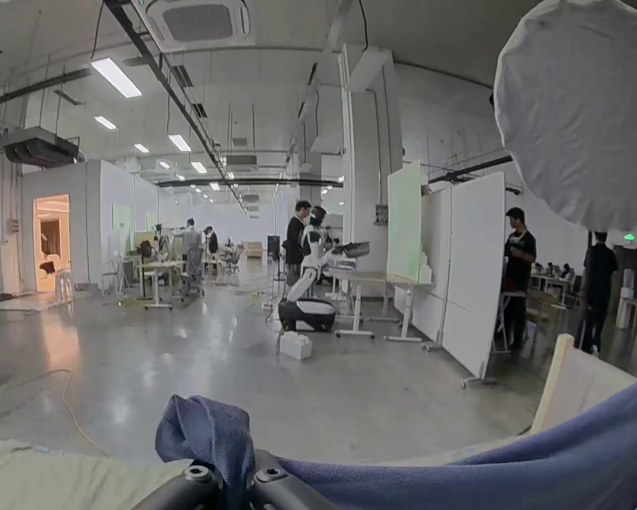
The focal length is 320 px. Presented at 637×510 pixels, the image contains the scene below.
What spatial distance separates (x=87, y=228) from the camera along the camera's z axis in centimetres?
554.3

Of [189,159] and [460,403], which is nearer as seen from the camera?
[460,403]

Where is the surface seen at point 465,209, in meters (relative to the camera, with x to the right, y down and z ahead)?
(1.485, -0.493, 3.072)

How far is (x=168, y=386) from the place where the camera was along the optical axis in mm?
2152

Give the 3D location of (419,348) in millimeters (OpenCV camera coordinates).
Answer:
(1192, 1017, 3527)

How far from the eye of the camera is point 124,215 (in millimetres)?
6429

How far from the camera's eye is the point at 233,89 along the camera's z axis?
6505 millimetres

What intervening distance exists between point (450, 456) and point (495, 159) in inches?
356.61

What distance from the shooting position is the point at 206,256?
646.5 cm

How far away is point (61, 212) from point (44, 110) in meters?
2.361

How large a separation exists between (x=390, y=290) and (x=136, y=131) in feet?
21.207

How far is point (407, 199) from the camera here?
4111 mm

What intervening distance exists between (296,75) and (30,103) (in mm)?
5595

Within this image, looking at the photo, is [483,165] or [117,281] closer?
[117,281]

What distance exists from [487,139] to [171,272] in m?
8.196

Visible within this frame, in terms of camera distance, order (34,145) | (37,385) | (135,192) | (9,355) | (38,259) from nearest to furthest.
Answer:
(37,385)
(9,355)
(34,145)
(38,259)
(135,192)

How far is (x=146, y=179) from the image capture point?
678.5 cm

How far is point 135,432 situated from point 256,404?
2.820 feet

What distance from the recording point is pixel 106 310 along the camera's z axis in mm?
4391

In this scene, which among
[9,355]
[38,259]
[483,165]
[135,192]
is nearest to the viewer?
[9,355]

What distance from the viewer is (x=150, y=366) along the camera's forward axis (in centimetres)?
248.8

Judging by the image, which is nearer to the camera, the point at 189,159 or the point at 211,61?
the point at 211,61

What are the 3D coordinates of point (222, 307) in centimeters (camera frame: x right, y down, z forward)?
(-153.3, 83.2, 497.3)
